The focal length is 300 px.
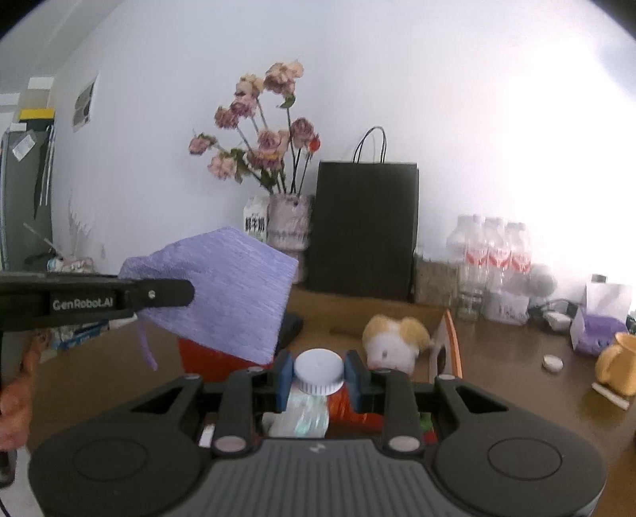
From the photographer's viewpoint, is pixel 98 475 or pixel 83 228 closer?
pixel 98 475

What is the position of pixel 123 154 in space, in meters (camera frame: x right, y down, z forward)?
(-0.964, -0.653, 1.123)

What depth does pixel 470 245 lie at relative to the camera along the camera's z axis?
0.655 metres

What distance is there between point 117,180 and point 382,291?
1387 millimetres

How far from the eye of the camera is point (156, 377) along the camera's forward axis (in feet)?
1.150

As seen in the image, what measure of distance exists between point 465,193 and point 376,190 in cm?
24.2

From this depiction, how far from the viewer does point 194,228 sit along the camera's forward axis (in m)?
1.038

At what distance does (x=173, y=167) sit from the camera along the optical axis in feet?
3.329

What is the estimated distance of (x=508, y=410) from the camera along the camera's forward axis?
0.209ft

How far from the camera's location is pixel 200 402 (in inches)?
3.21

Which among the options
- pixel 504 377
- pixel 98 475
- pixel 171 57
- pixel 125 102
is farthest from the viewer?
pixel 125 102

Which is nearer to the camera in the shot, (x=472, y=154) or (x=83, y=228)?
(x=472, y=154)

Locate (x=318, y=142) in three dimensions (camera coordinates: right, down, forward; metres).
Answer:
(0.000, -0.307, 0.578)

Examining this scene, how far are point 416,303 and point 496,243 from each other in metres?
0.257

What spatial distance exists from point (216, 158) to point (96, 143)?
1.293 m

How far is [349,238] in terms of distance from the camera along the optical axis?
701 mm

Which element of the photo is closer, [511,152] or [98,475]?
[98,475]

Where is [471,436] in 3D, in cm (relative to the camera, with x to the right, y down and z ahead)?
(3.5, 3.4, 5.4)

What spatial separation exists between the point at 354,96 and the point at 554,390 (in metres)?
0.824

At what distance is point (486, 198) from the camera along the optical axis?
2.105 ft

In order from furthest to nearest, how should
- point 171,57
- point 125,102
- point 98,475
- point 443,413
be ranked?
1. point 125,102
2. point 171,57
3. point 443,413
4. point 98,475

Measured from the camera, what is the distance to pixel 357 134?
729 millimetres

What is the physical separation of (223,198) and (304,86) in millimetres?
467
